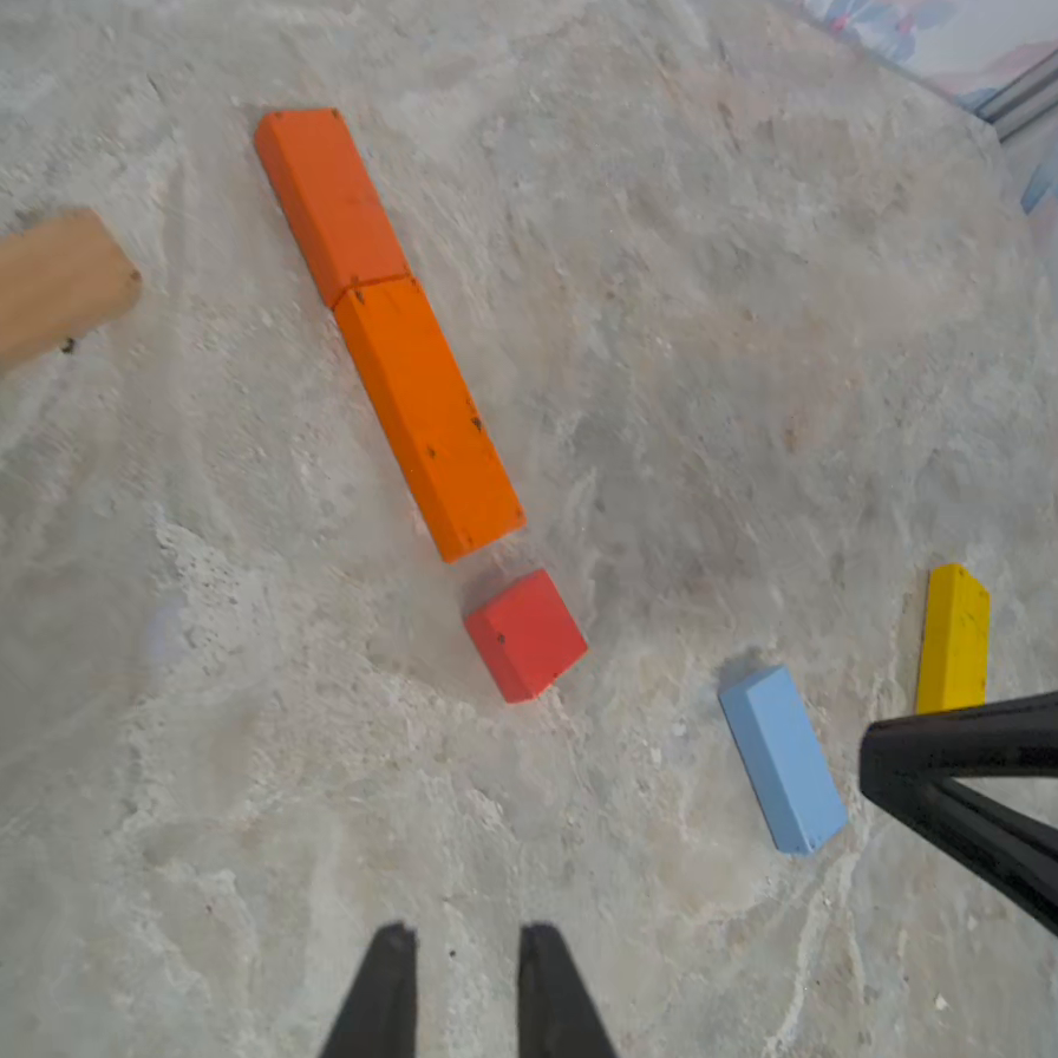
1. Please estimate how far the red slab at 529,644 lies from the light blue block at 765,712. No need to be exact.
roughly 11 cm
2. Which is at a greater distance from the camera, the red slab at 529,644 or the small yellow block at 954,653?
The small yellow block sits farther back.
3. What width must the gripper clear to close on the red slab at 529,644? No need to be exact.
I'd say 3 cm.
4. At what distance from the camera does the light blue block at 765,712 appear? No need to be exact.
Around 30 cm.
